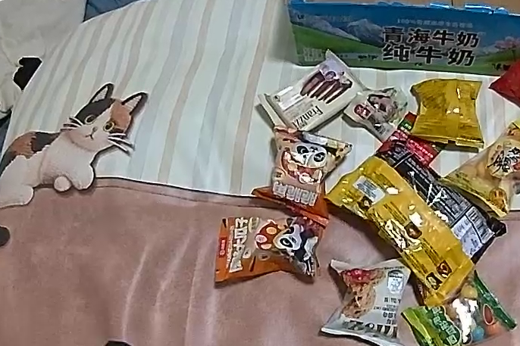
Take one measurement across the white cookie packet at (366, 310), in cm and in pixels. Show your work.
Physical span ≈ 6.8 cm
Edges: (361, 341), (374, 266)
Span in the image = √((374 - 361)² + (341 - 266)²) = 76 px
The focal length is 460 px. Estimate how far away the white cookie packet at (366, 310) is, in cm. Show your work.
Distance from the camera = focal length × physical span / span in the image = 460 × 6.8 / 76 = 41.2 cm
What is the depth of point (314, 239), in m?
0.432
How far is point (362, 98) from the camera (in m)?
0.488
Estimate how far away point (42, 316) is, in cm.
42.5
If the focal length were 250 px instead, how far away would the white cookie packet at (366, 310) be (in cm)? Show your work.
Distance from the camera = focal length × physical span / span in the image = 250 × 6.8 / 76 = 22.4 cm
